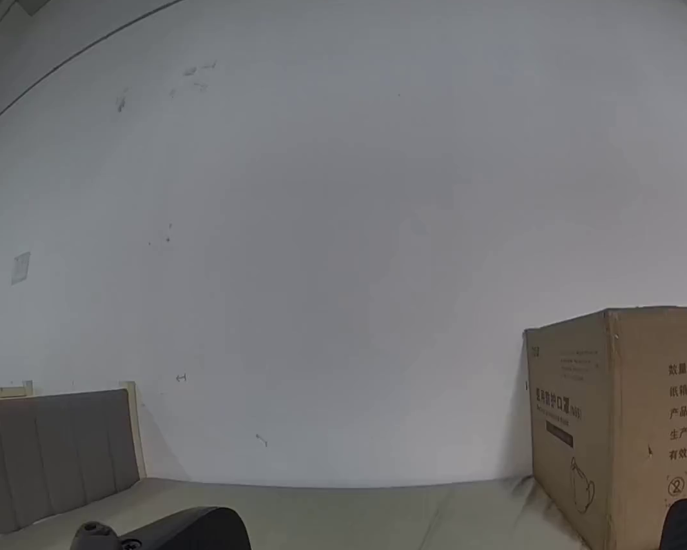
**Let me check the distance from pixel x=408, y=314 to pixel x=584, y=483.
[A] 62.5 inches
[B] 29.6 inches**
B

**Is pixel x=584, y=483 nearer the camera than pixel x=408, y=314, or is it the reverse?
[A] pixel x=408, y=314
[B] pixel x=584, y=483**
B

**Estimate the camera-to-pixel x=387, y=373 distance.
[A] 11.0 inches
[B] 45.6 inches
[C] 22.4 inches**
B

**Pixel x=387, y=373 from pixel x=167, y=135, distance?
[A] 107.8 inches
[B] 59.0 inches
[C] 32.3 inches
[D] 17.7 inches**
B

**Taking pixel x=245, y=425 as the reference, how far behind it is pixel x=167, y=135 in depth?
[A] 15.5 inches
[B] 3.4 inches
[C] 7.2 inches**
A

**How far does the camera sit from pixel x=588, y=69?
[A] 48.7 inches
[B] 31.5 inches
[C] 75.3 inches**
A

